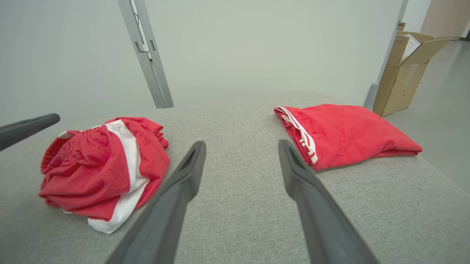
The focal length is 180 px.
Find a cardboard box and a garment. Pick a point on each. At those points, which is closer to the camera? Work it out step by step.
Cardboard box: at (407, 55), depth ≈ 83.6 cm
Garment: at (95, 161), depth ≈ 21.5 cm
Compare the depths: 21.5 < 83.6
Closer to the camera: garment
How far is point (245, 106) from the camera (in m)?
0.449
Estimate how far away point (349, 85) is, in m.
0.852
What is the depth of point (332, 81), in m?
0.829
